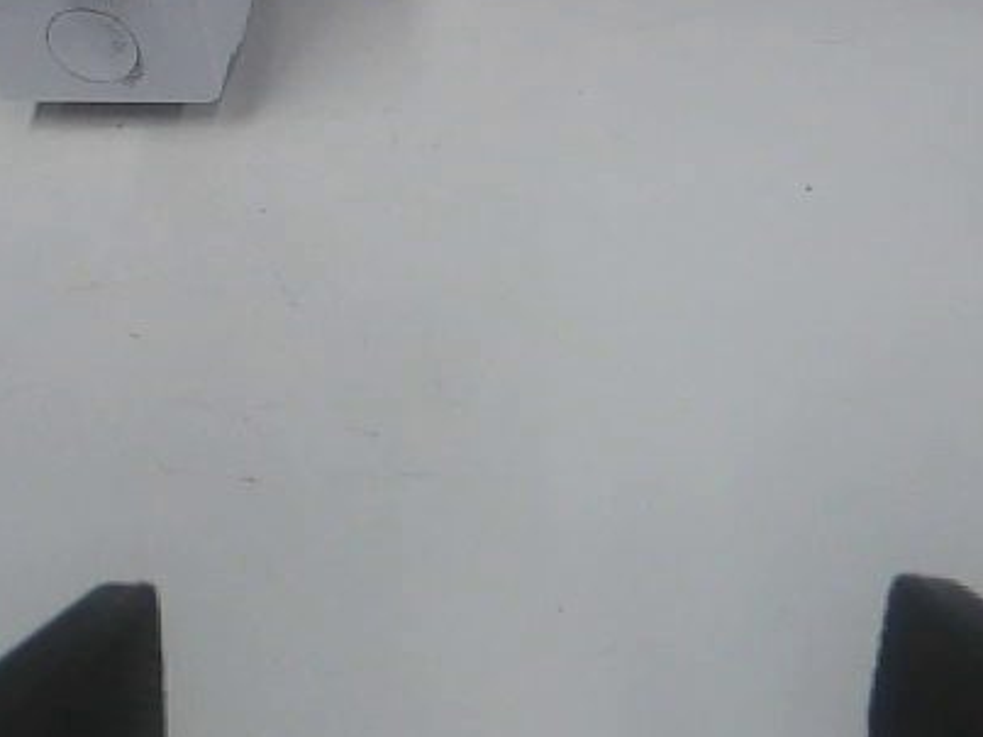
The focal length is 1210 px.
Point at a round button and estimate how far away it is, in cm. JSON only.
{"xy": [93, 45], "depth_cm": 49.2}
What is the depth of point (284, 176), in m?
0.51
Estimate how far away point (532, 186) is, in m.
0.51
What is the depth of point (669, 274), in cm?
47.5
